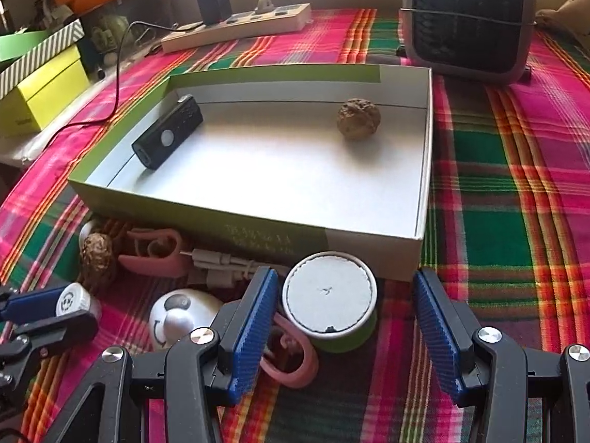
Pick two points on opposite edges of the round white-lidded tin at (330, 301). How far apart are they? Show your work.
True span ≈ 3.3 cm
Edges: (302, 331), (367, 265)
Span in pixels = sqrt((367 - 302)^2 + (331 - 265)^2) = 93 px
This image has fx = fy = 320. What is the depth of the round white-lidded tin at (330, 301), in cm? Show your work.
Distance from the camera = focal length * true span / span in pixels = 320 * 3.3 / 93 = 11.4 cm
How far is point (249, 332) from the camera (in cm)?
8.2
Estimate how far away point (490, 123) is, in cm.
22.0
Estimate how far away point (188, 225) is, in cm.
14.8
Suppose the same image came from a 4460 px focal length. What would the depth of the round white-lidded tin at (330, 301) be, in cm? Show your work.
Distance from the camera = focal length * true span / span in pixels = 4460 * 3.3 / 93 = 158.3 cm
